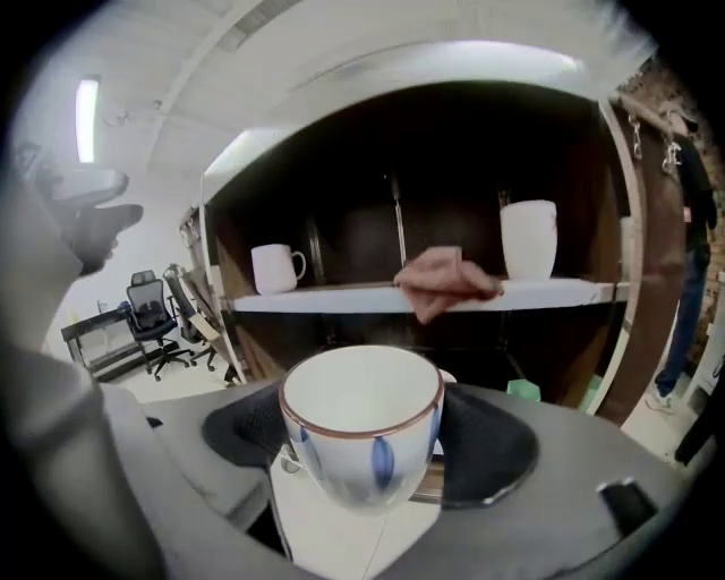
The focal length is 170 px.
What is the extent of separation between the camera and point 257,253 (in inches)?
11.99

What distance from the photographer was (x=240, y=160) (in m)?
0.207

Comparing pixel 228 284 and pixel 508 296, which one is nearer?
pixel 508 296

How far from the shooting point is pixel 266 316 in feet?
1.607

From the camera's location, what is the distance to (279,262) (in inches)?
12.55

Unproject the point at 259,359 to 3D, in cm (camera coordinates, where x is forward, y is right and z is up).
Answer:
(44.7, -31.3, -20.8)

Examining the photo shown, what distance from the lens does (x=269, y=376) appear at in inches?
18.45

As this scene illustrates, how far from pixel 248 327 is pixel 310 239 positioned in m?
0.426

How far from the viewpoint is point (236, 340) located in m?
0.376

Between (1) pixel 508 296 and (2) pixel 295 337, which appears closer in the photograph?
(1) pixel 508 296

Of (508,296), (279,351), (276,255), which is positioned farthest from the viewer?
(279,351)

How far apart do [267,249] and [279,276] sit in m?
0.058

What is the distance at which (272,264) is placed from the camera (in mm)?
313

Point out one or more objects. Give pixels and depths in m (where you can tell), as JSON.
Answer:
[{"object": "reddish cloth", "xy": [445, 283]}, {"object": "white mug", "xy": [275, 269], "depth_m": 0.317}, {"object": "white cup", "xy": [528, 241]}, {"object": "shelf board", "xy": [340, 301]}]

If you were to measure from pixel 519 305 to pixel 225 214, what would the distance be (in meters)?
0.615

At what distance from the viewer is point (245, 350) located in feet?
1.313

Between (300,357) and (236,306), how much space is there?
0.362 meters

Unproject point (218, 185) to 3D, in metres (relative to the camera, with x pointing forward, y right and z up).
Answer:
(0.245, -0.289, 0.209)
